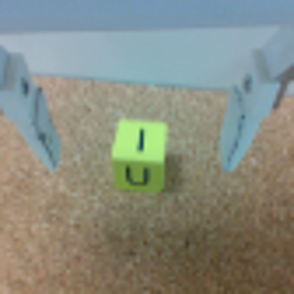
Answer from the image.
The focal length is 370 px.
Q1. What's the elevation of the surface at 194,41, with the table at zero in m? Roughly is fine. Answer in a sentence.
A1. The surface at 194,41 is 0.03 metres above the table.

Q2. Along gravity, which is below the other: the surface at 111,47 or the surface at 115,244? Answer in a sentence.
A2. Of the surface at 111,47 and the surface at 115,244, the surface at 115,244 is lower.

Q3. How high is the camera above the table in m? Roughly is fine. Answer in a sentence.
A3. The lens's height over the table is 0.22 metres.

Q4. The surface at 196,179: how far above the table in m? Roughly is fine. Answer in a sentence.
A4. Measured up from the table, the surface at 196,179 is at 0.00 metres.

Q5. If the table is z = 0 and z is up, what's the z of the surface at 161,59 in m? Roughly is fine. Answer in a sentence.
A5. Relative to the table, the height of the surface at 161,59 is 0.02 metres.

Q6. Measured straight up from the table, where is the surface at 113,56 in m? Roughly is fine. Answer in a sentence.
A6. The surface at 113,56 is 0.02 metres above the table.

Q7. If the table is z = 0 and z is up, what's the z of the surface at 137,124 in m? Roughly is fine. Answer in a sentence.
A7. The surface at 137,124 is 0.04 metres above the table.

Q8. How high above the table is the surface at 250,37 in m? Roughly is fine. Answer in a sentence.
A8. The surface at 250,37 is 0.04 metres above the table.

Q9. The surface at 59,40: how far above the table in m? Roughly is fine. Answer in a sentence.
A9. Measured up from the table, the surface at 59,40 is at 0.03 metres.

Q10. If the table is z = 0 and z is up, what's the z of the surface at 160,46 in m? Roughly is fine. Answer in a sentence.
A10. Relative to the table, the height of the surface at 160,46 is 0.03 metres.

